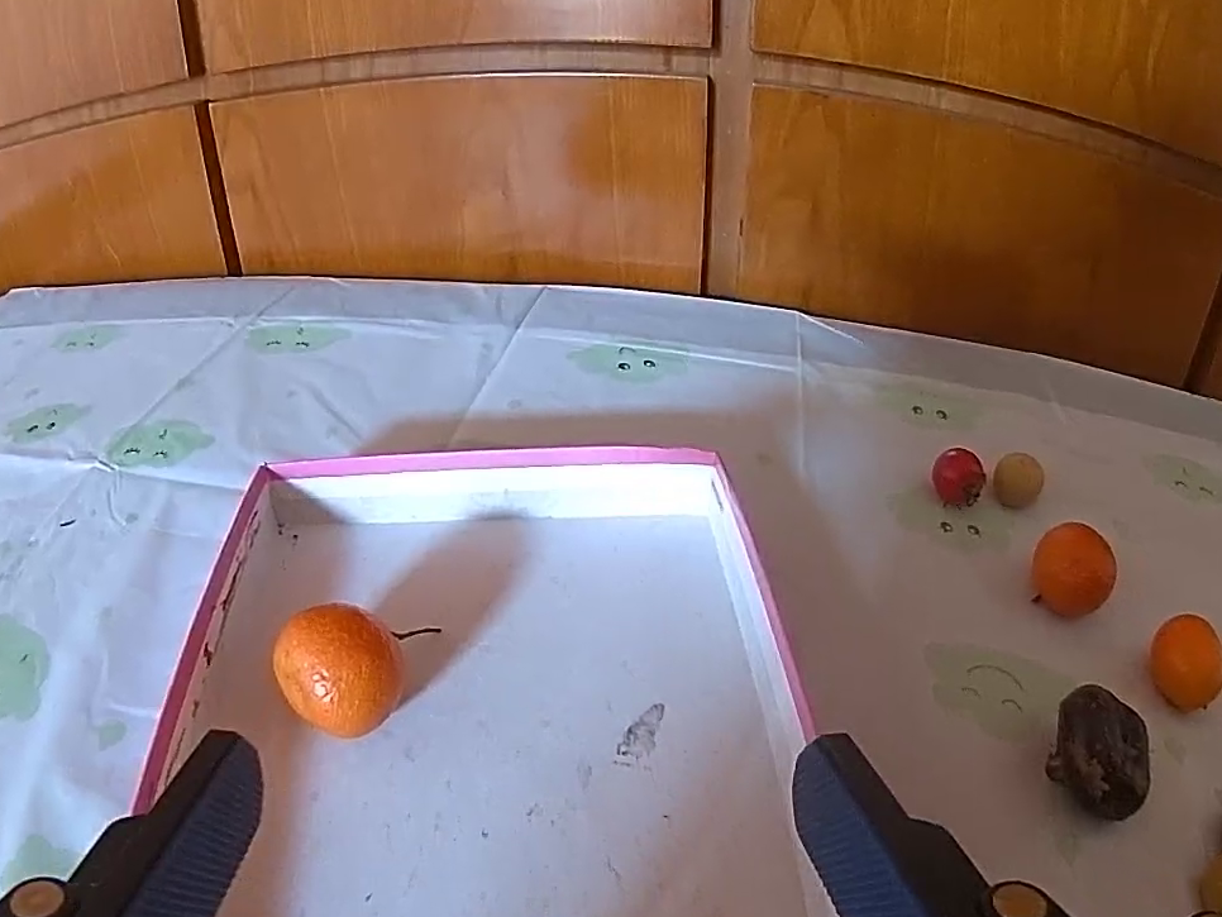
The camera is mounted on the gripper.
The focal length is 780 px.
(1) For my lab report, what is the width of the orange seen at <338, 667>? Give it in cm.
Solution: 4.1 centimetres
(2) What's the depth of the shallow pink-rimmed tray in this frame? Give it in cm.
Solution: 19.4 centimetres
